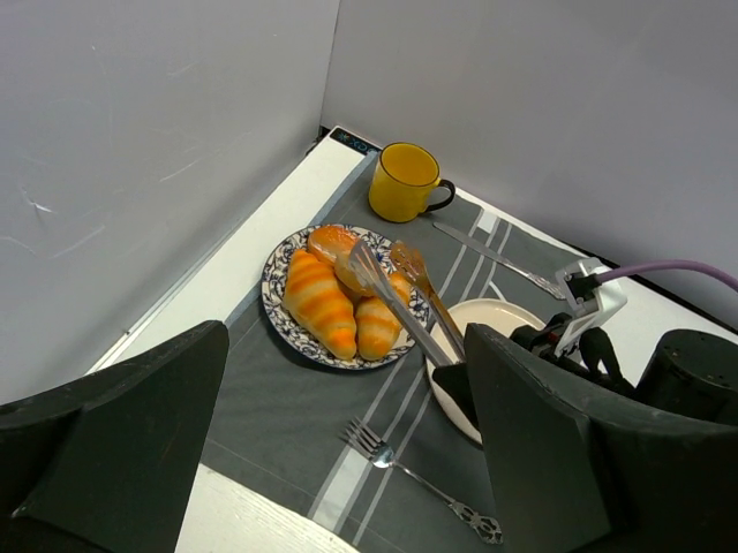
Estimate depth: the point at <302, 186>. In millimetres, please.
685 millimetres.

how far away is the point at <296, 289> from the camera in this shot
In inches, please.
Its depth is about 20.9 inches.

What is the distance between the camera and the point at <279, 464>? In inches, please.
Depth: 18.1 inches.

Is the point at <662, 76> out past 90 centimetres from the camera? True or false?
False

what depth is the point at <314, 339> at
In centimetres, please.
It's 53.9 centimetres away.

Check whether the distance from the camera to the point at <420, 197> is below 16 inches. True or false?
False

